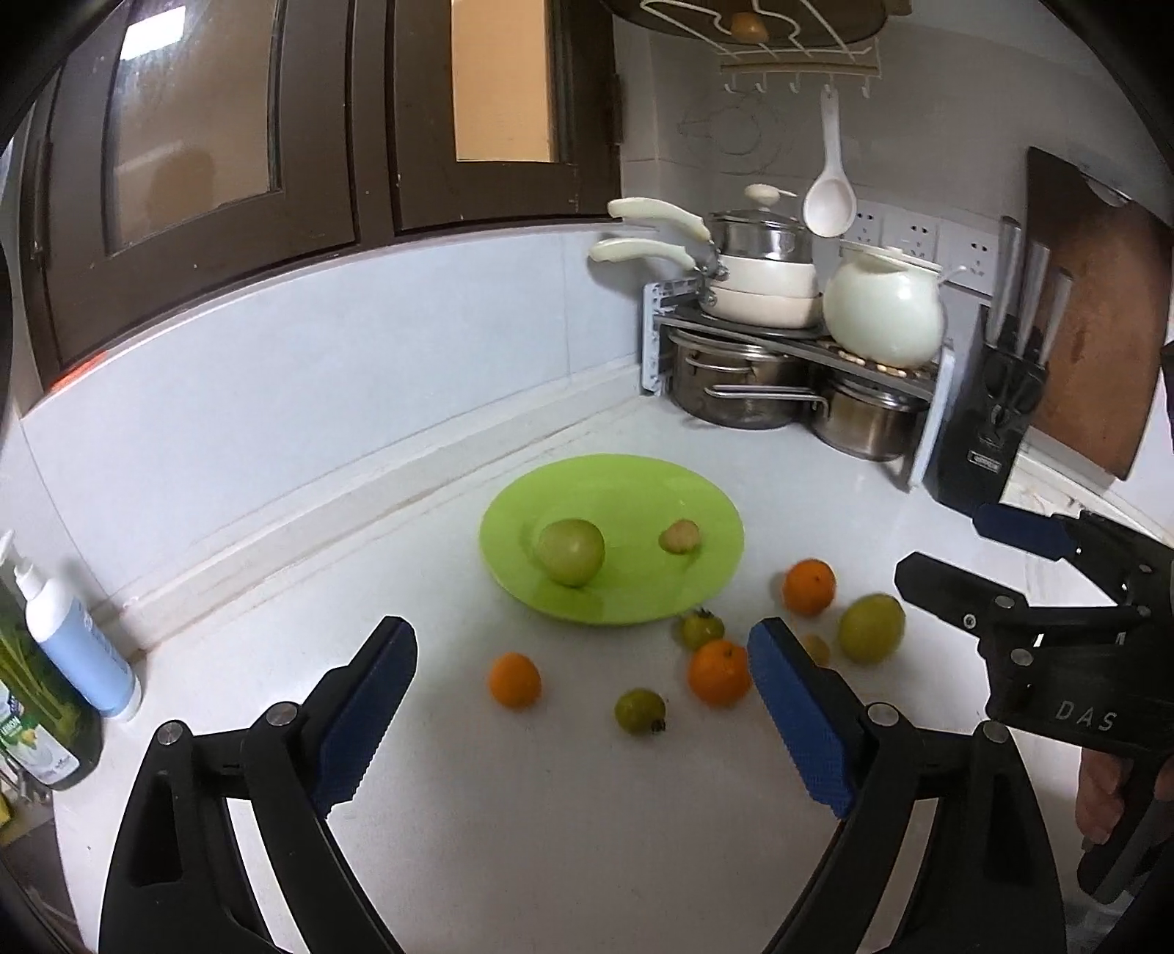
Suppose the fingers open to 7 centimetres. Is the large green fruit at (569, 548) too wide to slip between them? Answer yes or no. No.
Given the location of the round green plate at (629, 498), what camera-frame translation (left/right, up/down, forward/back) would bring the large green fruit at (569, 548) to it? 5.5 centimetres right, 3.5 centimetres up and 11.3 centimetres forward.
